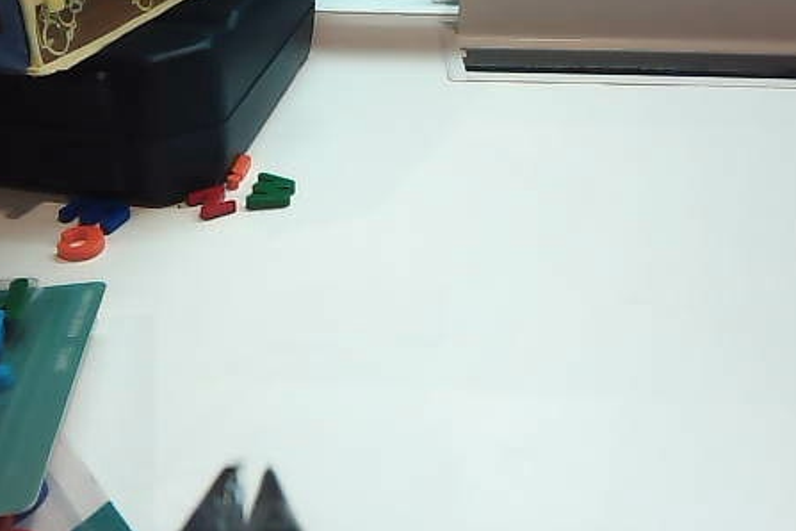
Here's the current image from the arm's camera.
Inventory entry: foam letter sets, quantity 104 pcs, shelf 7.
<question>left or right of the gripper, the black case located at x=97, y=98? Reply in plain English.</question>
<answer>It's left for the black case located at x=97, y=98.</answer>
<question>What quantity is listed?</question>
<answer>104 pcs</answer>
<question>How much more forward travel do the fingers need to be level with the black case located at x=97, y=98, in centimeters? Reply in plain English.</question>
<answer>Approx. 31 centimetres.</answer>
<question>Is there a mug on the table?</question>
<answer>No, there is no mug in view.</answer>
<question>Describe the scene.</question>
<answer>A mostly empty white surface has a black case at the upper left, with small colorful letter-shaped pieces lying beside it. A green card-like item with blue and green pieces on it sits at the left edge. Two dark gripper tips show at the bottom.</answer>
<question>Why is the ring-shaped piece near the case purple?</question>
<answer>It isn't purple; the ring-shaped piece is orange-red.</answer>
